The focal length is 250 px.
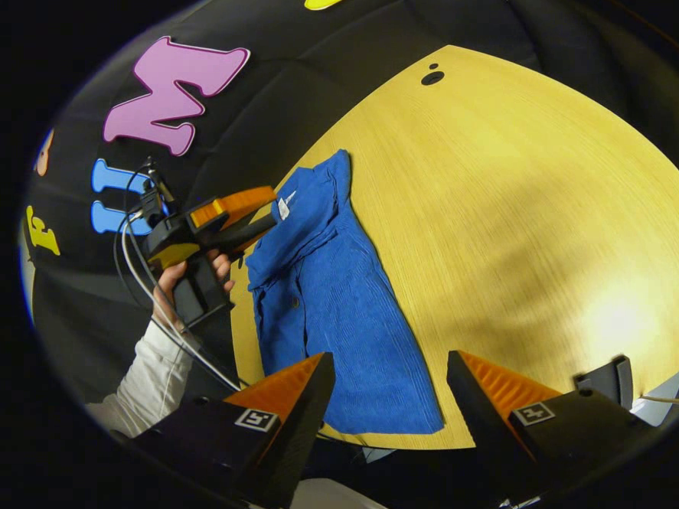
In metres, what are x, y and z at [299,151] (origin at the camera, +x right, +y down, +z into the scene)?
(-0.124, -0.333, 0.643)

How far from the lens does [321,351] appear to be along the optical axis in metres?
0.362

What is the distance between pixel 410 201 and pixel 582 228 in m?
0.222

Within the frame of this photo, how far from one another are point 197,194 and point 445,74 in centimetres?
75.6

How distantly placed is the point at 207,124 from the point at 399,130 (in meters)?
0.455

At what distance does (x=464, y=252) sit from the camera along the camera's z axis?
23.7 cm

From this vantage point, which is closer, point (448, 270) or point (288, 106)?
point (448, 270)

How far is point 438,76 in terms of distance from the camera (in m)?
0.334

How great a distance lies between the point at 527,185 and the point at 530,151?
5.5cm

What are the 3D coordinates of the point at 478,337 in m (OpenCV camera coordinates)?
(0.134, 0.095, 0.200)

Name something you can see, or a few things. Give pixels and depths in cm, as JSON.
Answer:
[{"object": "shirt", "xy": [337, 318], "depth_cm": 35.2}]

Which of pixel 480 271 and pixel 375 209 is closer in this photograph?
pixel 480 271

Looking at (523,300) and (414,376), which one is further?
(414,376)

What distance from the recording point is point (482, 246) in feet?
0.730

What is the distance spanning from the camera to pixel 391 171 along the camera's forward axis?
361 millimetres

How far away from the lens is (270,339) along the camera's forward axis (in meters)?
0.528

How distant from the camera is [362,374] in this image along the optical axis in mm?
293

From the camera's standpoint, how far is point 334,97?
0.491 meters
